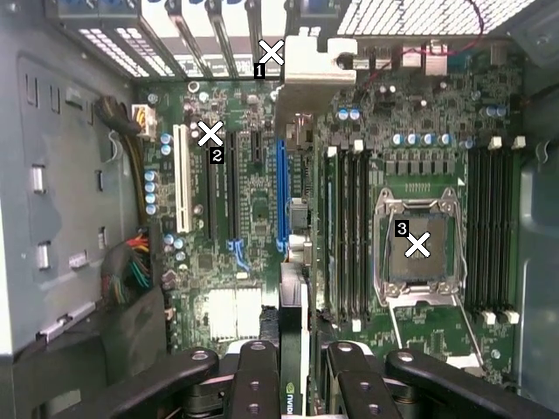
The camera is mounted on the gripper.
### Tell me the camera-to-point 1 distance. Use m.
About 0.232 m

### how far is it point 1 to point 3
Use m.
About 0.196 m

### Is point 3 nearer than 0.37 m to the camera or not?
Yes

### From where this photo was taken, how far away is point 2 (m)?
About 0.282 m

